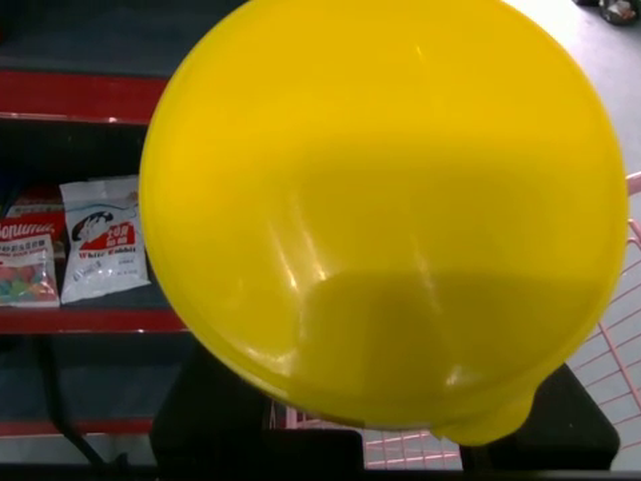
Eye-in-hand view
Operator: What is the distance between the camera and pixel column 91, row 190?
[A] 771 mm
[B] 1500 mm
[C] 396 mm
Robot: [A] 771 mm
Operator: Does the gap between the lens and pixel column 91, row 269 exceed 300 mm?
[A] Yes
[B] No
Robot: [A] Yes
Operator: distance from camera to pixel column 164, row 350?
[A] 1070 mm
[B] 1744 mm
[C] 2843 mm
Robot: [A] 1070 mm
